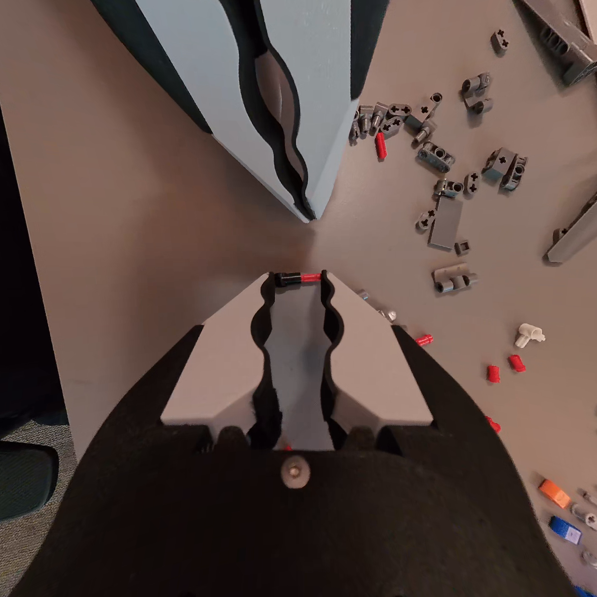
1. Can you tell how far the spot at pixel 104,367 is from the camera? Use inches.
5.9 in
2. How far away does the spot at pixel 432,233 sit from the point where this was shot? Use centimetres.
16.0 cm
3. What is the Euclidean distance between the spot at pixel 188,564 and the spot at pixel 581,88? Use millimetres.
313 mm
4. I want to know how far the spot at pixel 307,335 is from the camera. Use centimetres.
15.6 cm
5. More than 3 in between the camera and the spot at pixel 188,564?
Nope
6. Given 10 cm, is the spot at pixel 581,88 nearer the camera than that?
Nope
